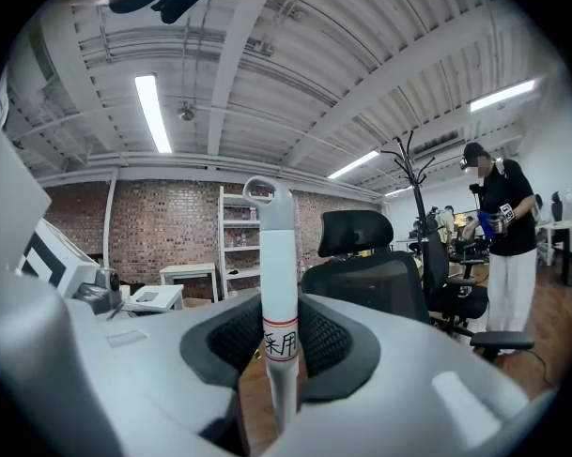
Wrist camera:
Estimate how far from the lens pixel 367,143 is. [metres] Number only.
2.52
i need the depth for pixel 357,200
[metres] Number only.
4.71
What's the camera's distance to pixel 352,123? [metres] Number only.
1.99
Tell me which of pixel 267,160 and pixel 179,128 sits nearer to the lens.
pixel 179,128
